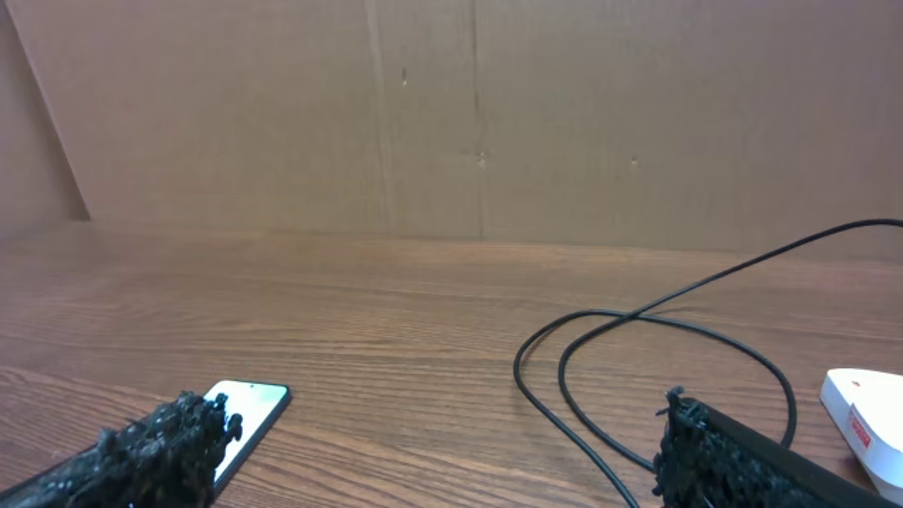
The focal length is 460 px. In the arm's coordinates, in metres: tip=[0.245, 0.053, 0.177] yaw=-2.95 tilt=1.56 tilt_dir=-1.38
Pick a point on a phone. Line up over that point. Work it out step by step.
Phone: pixel (258, 400)
Spot straight below the gripper: below the picture
Error right in the picture ≈ -0.172 m
Error up in the picture ≈ 0.219 m
Picture right, in the arm's axes = (cos(yaw), sin(yaw)) = (cos(-2.95), sin(-2.95)) = (-0.982, -0.190)
Picture up, in the arm's axes = (-sin(yaw), cos(yaw)) = (0.190, -0.982)
Move = error right × picture right + error up × picture up = -0.172 × (-0.982, -0.190) + 0.219 × (0.190, -0.982) = (0.211, -0.182) m
New position = tip + move = (0.245, 0.053) + (0.211, -0.182) = (0.456, -0.129) m
Length of the move = √(0.211² + (-0.182)²) = 0.279 m
Lined up already (within 0.02 m)? 0.279 ≥ 0.02, so no
